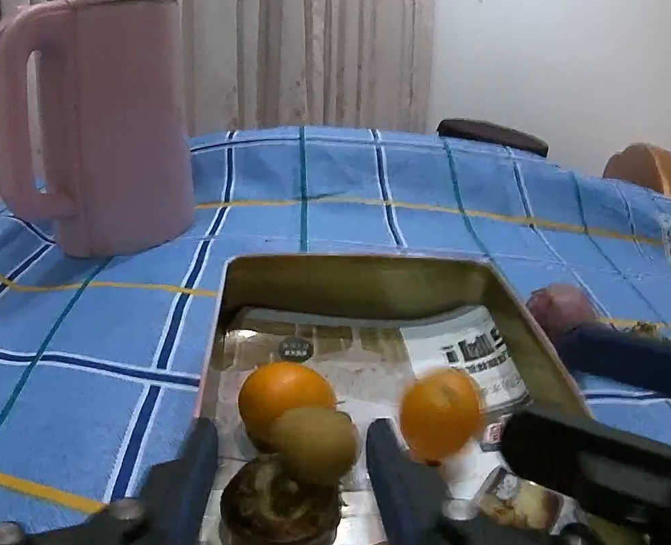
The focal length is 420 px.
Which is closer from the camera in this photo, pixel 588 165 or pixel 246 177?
pixel 246 177

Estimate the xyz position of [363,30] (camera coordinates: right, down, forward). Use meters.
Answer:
(0.160, -1.129, 1.707)

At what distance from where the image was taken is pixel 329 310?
24.2 centimetres

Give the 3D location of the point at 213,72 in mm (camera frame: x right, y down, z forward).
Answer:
(-346, -612, 1115)

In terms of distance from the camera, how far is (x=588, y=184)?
424mm

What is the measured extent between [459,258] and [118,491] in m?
0.208

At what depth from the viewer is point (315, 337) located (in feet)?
0.757

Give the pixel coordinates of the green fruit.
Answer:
(313,445)

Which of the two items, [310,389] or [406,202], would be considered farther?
[406,202]

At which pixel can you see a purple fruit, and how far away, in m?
(560, 306), 0.207 m

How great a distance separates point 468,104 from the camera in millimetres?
2463

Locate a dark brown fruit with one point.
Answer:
[281,516]

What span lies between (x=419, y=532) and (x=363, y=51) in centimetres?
201.9

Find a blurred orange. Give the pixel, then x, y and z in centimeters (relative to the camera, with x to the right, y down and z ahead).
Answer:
[441,415], at (3.8, 4.9, 13.8)

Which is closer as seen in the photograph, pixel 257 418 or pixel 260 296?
pixel 257 418

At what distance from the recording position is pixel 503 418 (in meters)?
0.186

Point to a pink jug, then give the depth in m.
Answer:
(102, 126), 0.261 m

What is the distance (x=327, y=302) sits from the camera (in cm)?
23.9

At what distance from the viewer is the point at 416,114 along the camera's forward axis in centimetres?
240.3

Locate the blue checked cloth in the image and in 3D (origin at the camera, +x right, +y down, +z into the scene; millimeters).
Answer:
(47,370), at (-155, 50, 182)

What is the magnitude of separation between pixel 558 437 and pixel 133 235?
1.046 feet

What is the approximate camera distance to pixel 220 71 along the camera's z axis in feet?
3.693

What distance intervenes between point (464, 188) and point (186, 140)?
277mm
